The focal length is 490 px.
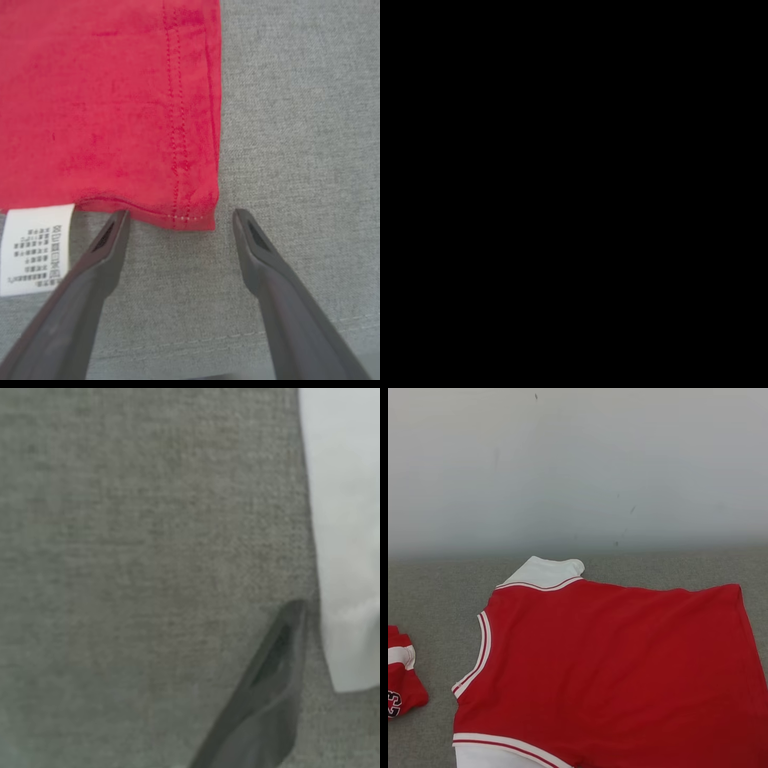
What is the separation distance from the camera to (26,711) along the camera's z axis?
98mm

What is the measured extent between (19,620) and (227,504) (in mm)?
40

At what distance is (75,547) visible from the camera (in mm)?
90

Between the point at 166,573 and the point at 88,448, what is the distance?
0.94 inches

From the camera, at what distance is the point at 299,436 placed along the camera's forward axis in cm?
8.4

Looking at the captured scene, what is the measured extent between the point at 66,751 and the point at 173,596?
0.117 feet

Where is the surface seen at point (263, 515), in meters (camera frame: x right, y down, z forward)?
(0.013, -0.011, 0.088)

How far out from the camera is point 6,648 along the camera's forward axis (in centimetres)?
9.5

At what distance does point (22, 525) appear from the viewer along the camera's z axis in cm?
9.0

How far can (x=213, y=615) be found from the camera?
0.303 ft

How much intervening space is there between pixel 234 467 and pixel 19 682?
0.053 metres

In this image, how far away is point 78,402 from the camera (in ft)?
0.280

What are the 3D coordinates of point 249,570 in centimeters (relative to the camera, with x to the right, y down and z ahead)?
(1.1, -0.1, 9.0)

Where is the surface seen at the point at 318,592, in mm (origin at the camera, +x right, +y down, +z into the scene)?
(23, 3, 89)

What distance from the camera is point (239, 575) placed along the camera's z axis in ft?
0.297

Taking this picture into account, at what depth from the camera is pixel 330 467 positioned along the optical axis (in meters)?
0.083

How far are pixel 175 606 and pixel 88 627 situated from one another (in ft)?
0.049

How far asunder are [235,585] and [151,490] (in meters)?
0.022
